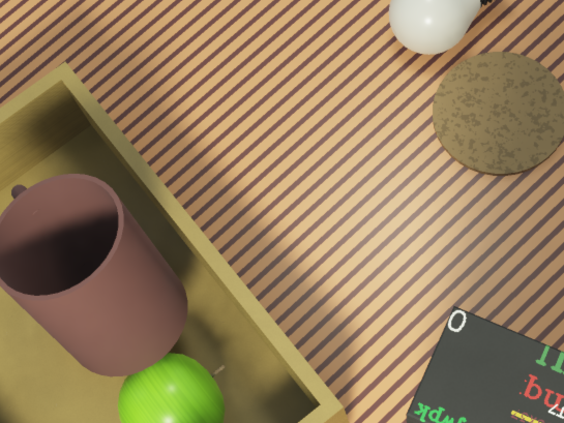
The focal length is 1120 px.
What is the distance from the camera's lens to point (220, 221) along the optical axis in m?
0.79

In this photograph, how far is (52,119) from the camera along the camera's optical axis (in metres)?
0.79

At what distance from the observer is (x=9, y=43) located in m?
0.86

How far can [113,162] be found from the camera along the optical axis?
0.81 metres

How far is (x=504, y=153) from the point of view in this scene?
0.78m

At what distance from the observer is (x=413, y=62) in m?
0.81

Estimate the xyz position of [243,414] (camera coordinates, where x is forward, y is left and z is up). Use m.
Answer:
(0.735, 0.025, -0.133)

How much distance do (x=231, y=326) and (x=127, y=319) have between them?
12.3cm

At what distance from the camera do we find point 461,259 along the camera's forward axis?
758 millimetres

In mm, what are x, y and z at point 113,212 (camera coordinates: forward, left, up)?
(674, 100, -1)

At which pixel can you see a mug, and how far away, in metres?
[65,251], 0.702 metres

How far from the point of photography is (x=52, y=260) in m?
0.70

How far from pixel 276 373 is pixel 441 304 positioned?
0.12 metres

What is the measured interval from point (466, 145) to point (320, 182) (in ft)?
0.34
